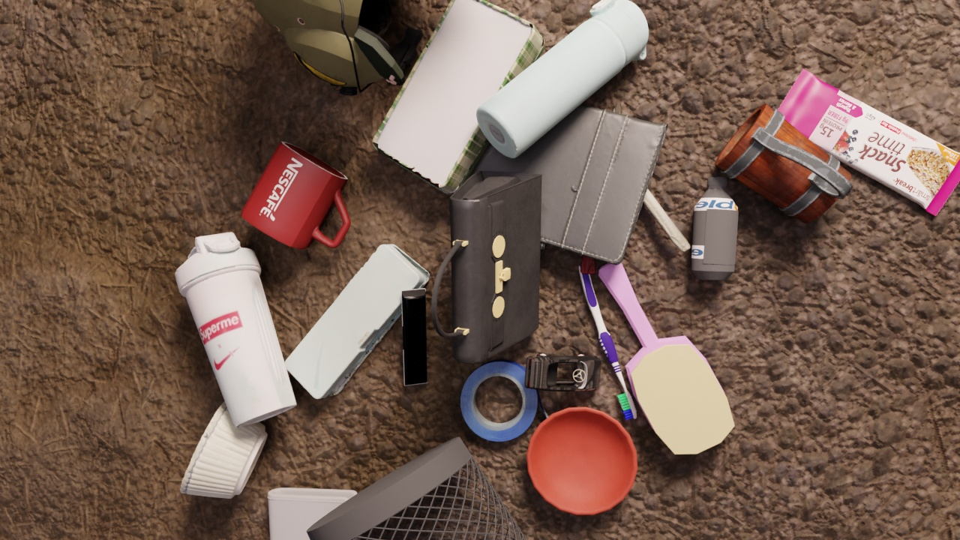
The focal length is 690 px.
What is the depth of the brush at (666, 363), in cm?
76.1
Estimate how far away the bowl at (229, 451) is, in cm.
81.9
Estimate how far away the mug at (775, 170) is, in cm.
69.9
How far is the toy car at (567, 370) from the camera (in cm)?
76.8
